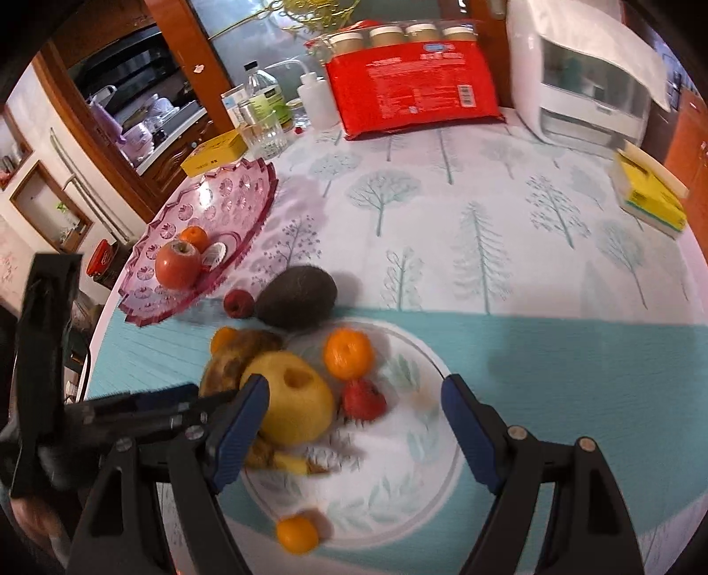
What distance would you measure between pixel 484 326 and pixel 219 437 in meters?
0.213

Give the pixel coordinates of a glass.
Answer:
[267,138]

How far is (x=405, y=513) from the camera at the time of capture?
0.157m

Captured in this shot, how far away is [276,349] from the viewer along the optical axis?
0.772 feet

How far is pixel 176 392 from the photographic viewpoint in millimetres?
176

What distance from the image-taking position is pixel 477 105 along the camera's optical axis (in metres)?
0.335

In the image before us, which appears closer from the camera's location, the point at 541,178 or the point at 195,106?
the point at 541,178

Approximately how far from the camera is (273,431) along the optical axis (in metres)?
0.159

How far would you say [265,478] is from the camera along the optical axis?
7.59 inches

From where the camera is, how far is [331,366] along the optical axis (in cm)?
20.1

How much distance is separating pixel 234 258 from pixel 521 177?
14.49 inches

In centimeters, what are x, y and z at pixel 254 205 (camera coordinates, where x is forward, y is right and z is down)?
(33.7, -13.9, -13.7)

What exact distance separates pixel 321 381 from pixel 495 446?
0.459 feet

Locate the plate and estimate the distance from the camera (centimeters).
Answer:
(398, 495), 16.7 centimeters

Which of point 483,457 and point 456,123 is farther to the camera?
point 456,123

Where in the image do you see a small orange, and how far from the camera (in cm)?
(296, 533), 14.3 cm

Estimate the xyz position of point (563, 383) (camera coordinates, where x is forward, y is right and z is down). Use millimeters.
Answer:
(171, 175, 66)

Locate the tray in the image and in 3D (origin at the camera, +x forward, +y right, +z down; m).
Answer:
[230,194], at (0.363, -0.193, -0.170)

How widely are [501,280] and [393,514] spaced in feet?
0.738

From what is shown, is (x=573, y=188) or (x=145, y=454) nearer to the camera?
(x=145, y=454)

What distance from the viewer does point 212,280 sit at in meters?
0.224

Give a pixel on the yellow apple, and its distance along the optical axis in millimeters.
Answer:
(291, 398), 164 millimeters
